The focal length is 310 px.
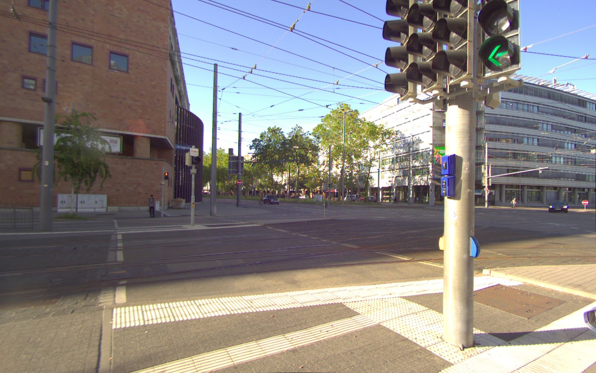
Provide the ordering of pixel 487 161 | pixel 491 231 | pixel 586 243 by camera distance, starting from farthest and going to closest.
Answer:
pixel 487 161, pixel 491 231, pixel 586 243

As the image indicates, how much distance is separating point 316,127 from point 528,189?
4705cm

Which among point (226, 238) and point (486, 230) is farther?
point (486, 230)

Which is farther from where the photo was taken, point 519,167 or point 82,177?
point 519,167

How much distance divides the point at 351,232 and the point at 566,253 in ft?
20.9

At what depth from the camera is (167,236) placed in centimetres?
1027

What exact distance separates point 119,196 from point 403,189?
60819mm

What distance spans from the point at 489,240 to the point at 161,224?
44.7 ft

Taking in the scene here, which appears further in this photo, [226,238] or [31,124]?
[31,124]

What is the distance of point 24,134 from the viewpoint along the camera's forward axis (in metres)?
28.2

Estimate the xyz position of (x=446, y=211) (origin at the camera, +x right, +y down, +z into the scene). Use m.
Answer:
(1.46, 0.22, 3.04)

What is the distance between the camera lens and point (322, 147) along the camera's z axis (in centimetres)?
6549

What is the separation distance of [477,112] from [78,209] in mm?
28801

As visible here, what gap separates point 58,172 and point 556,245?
26406 millimetres

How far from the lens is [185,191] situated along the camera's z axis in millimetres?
39424

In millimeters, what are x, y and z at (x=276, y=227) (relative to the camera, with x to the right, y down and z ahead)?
(-1036, 1620, 13281)

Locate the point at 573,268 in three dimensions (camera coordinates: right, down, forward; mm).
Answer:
(5084, 1425, 5683)

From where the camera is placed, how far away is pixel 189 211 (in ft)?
85.4

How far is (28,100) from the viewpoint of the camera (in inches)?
900

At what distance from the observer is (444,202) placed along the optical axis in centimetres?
311

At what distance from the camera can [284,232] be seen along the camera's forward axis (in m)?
11.8

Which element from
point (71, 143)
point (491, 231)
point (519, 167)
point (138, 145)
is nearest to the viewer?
point (491, 231)

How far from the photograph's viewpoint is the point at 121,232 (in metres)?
10.7
